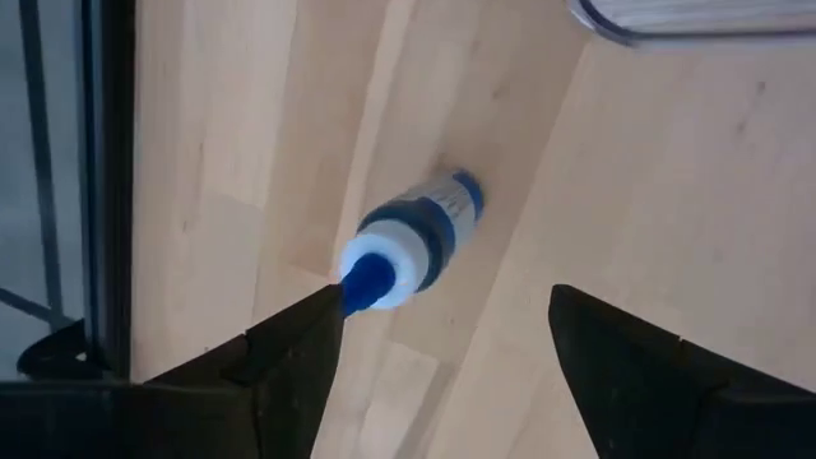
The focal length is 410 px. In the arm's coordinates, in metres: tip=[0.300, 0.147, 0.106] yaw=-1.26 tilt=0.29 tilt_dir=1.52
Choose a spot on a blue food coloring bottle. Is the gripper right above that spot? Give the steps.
Blue food coloring bottle: at (415, 239)
Going straight down, the gripper lands at: (490, 219)
Gap right in the image ≈ -0.018 m
Gap up in the image ≈ 0.010 m (measured parallel to the ground, though from here the point appears below the landing spot)
Image right, in the arm's axes = (cos(yaw), sin(yaw)) = (cos(-1.26), sin(-1.26)) = (0.306, -0.952)
Image up, in the arm's axes = (-sin(yaw), cos(yaw)) = (0.952, 0.306)
Move = gap right × image right + gap up × image up = -0.018 × (0.306, -0.952) + 0.010 × (0.952, 0.306) = (0.004, 0.020) m
Target = tip + move = (0.300, 0.147) + (0.004, 0.020) = (0.304, 0.167) m
Length of the move = √(0.004² + 0.020²) = 0.02040 m
Lined up (within 0.02 m)? 0.02040 ≥ 0.02, so no
